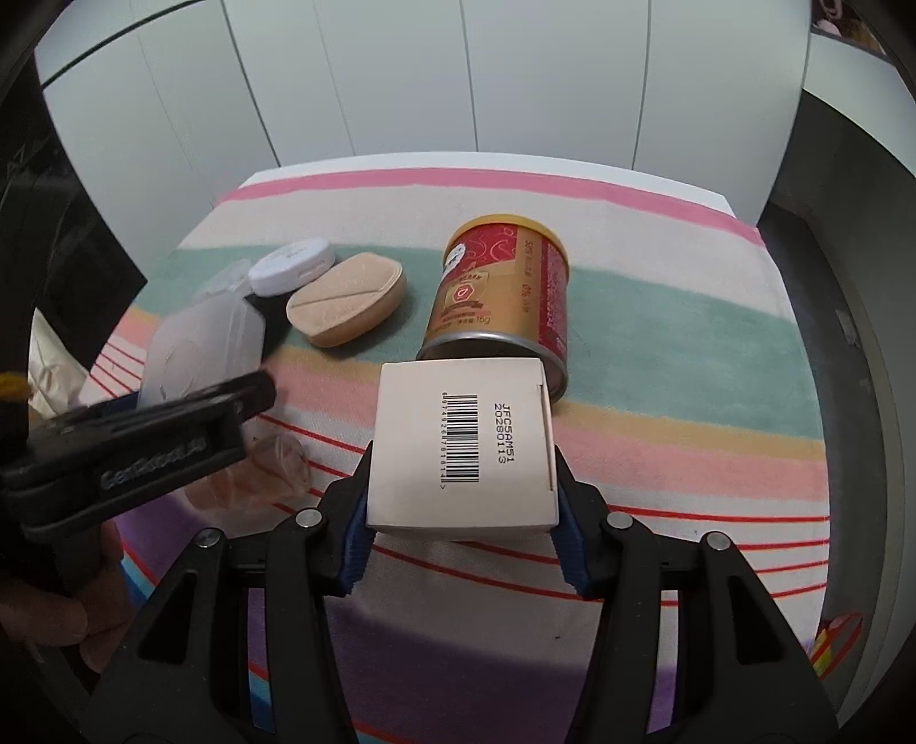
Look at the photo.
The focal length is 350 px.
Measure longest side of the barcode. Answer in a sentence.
From one end to the other, the barcode is roughly 2.4 cm.
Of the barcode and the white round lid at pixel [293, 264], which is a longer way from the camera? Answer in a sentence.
Comparing the barcode with the white round lid at pixel [293, 264], the object at greater depth is the white round lid.
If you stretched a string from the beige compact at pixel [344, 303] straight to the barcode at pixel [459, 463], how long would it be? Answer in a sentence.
Measured point to point, the beige compact at pixel [344, 303] and the barcode at pixel [459, 463] are 10.5 cm apart.
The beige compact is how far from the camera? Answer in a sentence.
In camera coordinates, the beige compact has a depth of 16.0 cm.
